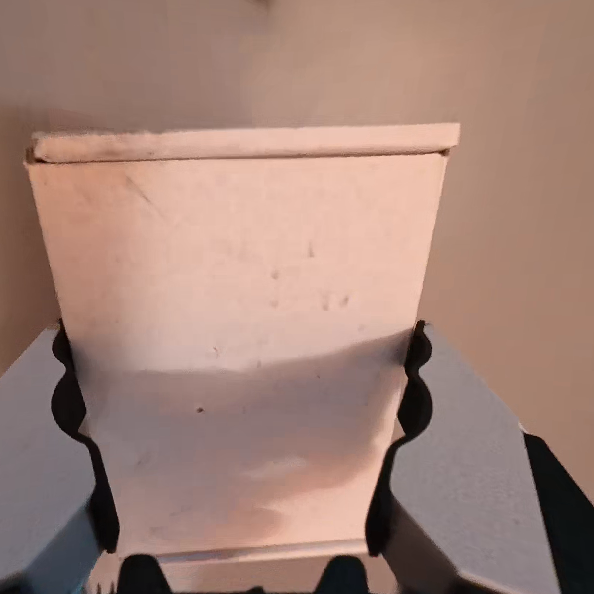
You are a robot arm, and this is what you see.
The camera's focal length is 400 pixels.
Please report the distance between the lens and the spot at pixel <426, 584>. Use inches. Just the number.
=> 2.5
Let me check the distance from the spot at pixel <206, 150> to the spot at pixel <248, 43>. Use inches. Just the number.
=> 2.9
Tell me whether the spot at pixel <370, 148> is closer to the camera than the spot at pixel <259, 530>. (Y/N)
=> Y
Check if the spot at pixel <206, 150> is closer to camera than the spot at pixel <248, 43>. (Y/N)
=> Y
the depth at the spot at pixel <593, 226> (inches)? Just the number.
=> 7.8
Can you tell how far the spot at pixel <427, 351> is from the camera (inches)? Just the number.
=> 4.5
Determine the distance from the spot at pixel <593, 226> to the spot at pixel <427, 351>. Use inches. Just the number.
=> 5.2
